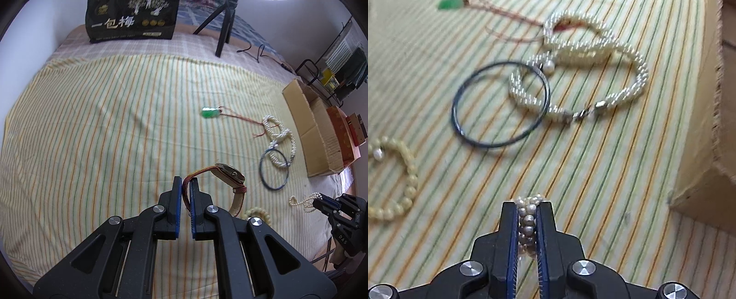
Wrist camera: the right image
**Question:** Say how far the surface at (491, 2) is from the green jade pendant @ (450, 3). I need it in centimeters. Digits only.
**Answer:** 4.3

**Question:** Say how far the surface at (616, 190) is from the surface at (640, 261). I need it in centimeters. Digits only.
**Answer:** 4.5

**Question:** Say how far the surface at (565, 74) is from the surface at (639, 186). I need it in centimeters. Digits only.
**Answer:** 9.6

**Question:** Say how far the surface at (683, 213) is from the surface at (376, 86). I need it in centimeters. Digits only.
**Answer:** 25.1

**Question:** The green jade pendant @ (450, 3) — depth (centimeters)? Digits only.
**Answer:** 25.6

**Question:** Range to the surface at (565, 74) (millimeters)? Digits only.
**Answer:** 211

